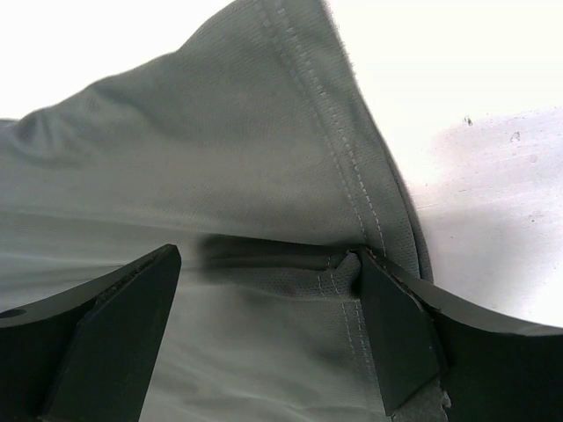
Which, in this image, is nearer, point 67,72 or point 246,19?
point 246,19

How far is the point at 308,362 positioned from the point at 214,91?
0.14 metres

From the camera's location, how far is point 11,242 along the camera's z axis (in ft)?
0.72

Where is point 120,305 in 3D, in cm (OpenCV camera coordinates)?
(-4.5, 2.5, 9.5)

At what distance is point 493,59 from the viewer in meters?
0.12

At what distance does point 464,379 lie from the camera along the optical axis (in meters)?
0.06

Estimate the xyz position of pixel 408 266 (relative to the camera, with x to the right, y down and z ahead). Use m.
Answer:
(0.052, 0.021, 0.142)

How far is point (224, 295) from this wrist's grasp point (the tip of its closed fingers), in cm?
4.5

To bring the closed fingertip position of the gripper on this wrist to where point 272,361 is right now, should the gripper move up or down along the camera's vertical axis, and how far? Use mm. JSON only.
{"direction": "down", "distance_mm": 61}

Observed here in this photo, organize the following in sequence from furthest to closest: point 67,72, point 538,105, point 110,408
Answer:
point 67,72, point 538,105, point 110,408

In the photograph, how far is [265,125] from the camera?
0.14m

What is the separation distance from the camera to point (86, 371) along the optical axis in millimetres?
79

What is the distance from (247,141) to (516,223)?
110mm

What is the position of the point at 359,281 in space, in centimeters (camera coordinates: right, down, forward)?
(3.3, 2.8, 14.7)

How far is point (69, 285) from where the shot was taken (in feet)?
0.72

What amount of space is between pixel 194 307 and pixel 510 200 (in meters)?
0.16

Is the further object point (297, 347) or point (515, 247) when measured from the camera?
point (297, 347)

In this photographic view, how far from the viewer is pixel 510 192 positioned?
4.93 inches

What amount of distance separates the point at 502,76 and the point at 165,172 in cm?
14.3

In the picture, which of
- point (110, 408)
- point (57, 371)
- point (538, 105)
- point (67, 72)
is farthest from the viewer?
point (67, 72)

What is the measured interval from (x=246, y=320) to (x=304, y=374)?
0.135 ft

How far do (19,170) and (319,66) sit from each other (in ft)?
0.59

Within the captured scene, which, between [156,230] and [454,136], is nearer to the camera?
[454,136]

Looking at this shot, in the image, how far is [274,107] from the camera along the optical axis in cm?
13.9

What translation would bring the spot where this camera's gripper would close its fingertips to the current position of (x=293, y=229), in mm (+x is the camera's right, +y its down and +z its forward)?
(11, -11, 4)

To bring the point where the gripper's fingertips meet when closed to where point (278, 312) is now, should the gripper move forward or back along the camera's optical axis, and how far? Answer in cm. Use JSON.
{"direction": "forward", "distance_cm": 2.2}

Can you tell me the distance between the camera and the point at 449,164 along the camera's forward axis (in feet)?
0.42
